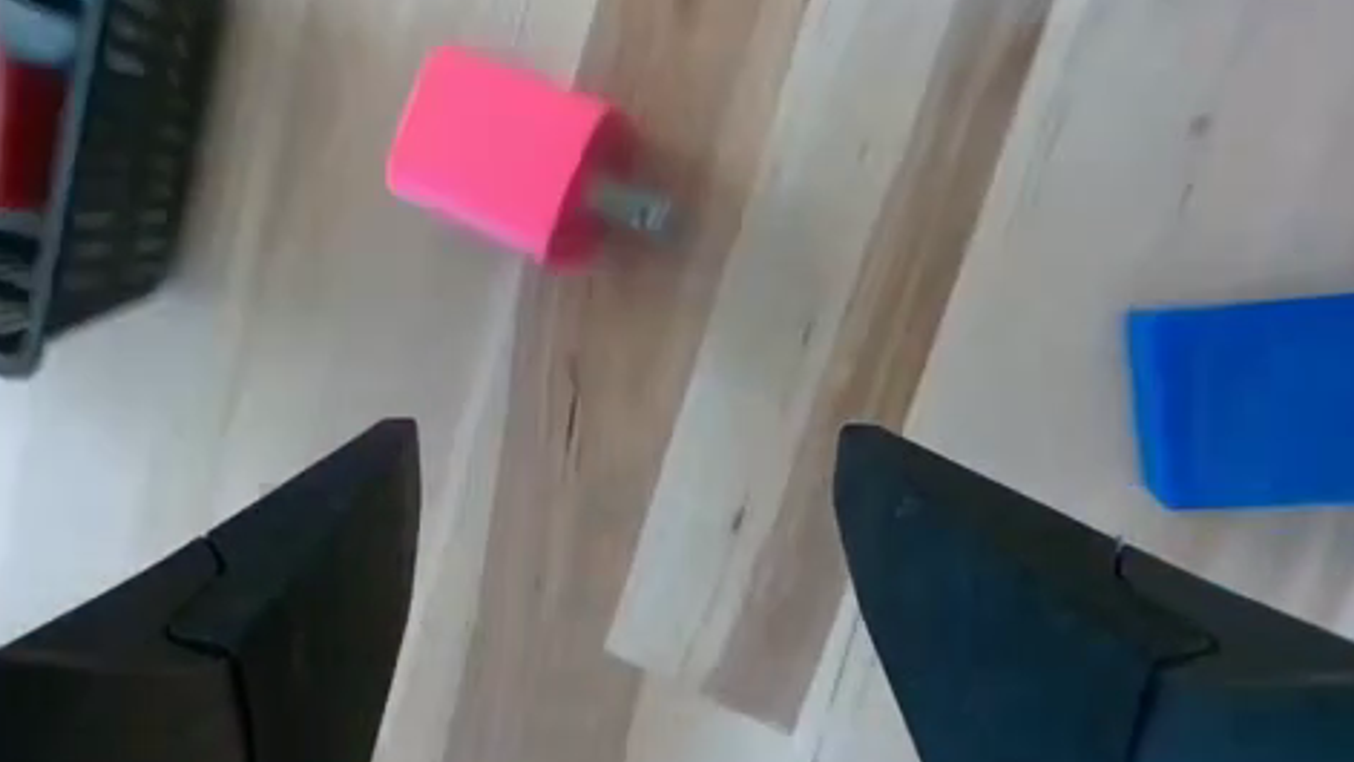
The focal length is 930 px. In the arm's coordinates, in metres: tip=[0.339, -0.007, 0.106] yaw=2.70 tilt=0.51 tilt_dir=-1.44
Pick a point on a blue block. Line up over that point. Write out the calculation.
Blue block: pixel (1300, 392)
Where the gripper would land: (719, 437)
Error right in the image ≈ 0.098 m
Error up in the image ≈ 0.010 m
Image right, in the arm's axes = (cos(yaw), sin(yaw)) = (cos(2.70), sin(2.70)) = (-0.904, 0.427)
Image up, in the arm's axes = (-sin(yaw), cos(yaw)) = (-0.427, -0.904)
Move = error right · image right + error up · image up = 0.098 · (-0.904, 0.427) + 0.010 · (-0.427, -0.904) = (-0.093, 0.033) m
Goal = tip + move = (0.339, -0.007) + (-0.093, 0.033) = (0.246, 0.026) m
Distance to move = √((-0.093)² + 0.033²) = 0.099 m
Already lined up (within 0.02 m)? 0.099 ≥ 0.02, so no
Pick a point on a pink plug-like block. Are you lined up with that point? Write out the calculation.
Pink plug-like block: pixel (510, 156)
Where the gripper would land: (719, 437)
Error right in the image ≈ -0.035 m
Error up in the image ≈ 0.055 m
Image right, in the arm's axes = (cos(yaw), sin(yaw)) = (cos(2.70), sin(2.70)) = (-0.904, 0.427)
Image up, in the arm's axes = (-sin(yaw), cos(yaw)) = (-0.427, -0.904)
Move = error right · image right + error up · image up = -0.035 · (-0.904, 0.427) + 0.055 · (-0.427, -0.904) = (0.008, -0.065) m
Goal = tip + move = (0.339, -0.007) + (0.008, -0.065) = (0.347, -0.072) m
Distance to move = √(0.008² + (-0.065)²) = 0.065 m
Lined up (within 0.02 m)? 0.065 ≥ 0.02, so no
